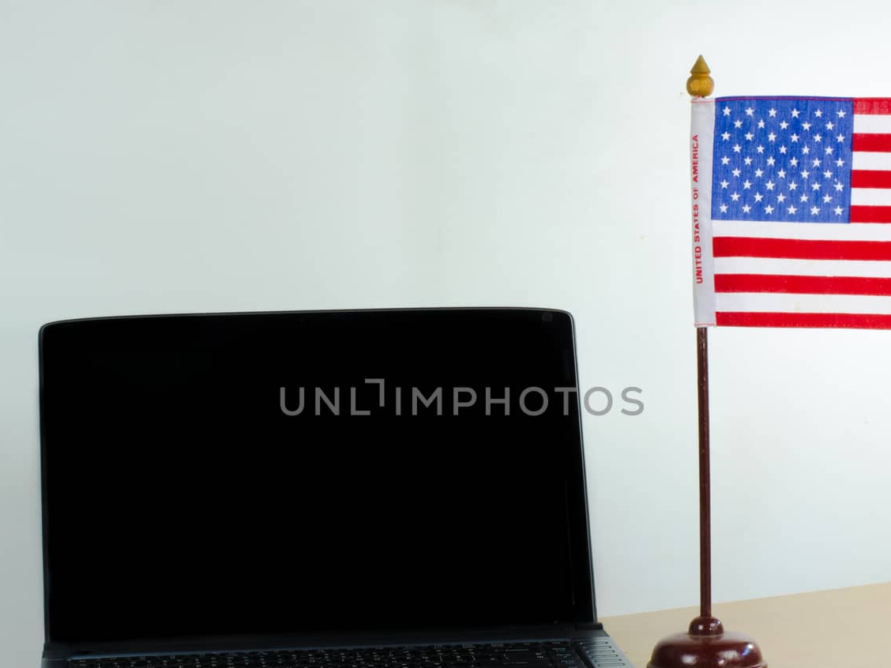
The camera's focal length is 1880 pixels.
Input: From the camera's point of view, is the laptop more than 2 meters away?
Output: No
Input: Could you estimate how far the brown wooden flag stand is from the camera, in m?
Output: Estimated at 1.18 meters.
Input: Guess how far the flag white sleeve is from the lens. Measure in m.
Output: It's about 1.24 meters away.
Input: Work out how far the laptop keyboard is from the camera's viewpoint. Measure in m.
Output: Estimated at 1.10 meters.
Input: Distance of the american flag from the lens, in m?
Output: I'd estimate 1.26 meters.
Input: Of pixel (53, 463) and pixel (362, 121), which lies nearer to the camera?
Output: Pixel (53, 463), by the look of it.
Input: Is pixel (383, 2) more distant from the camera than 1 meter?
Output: Yes
